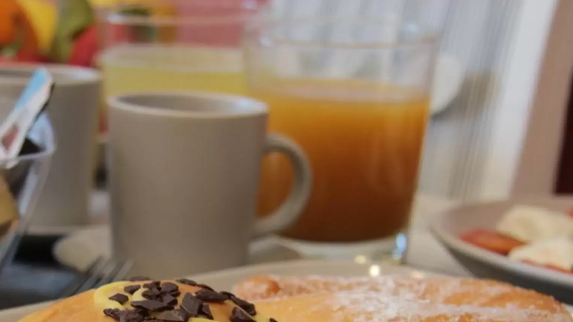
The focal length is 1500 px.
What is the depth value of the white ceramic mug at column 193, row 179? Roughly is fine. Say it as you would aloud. Fifty-five centimetres
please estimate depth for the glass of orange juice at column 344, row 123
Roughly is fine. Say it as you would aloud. Sixty-three centimetres
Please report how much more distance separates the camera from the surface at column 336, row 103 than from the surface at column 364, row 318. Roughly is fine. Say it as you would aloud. Twenty centimetres
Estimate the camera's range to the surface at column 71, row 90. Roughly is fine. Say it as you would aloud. Sixty centimetres
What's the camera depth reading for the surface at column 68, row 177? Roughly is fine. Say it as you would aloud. Sixty-two centimetres
